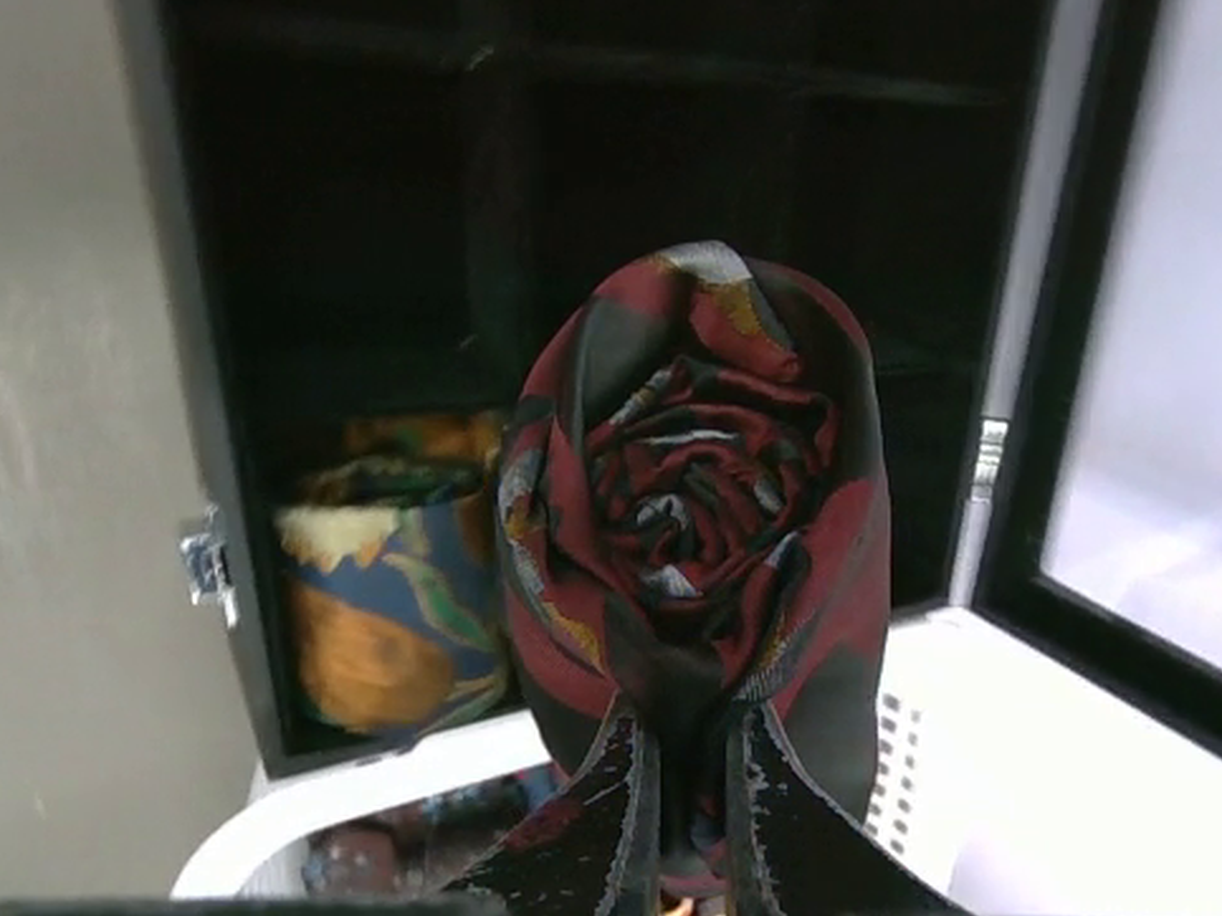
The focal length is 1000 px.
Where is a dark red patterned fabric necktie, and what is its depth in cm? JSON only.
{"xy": [694, 499], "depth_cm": 14.1}
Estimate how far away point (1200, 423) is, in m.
0.32
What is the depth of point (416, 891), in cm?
35.9
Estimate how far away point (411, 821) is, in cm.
35.9
